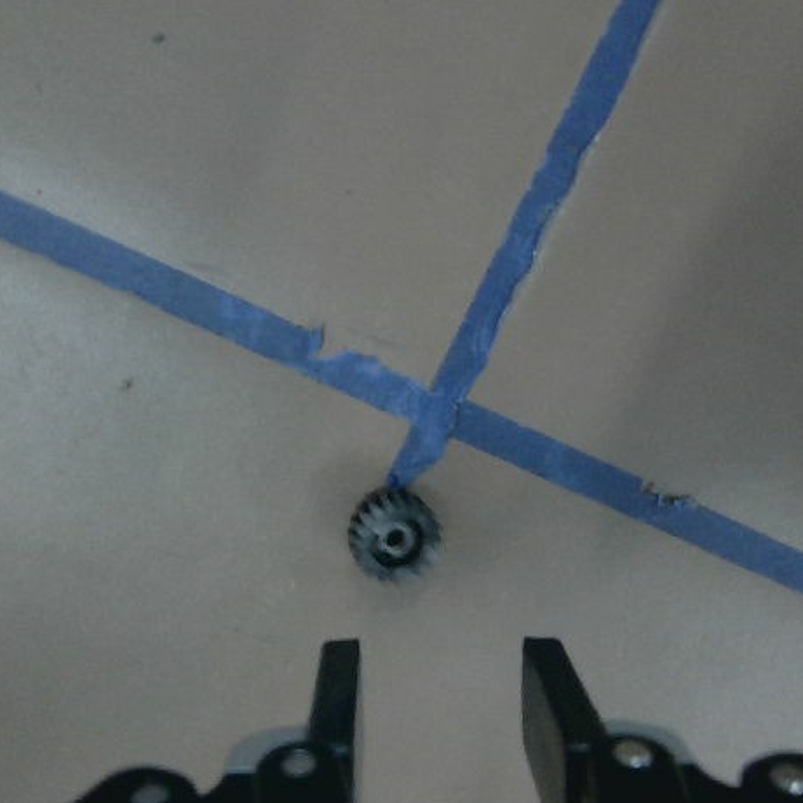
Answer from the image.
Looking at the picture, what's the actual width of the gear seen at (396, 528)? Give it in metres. around 0.022 m
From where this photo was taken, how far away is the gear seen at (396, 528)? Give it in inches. around 7.7 in
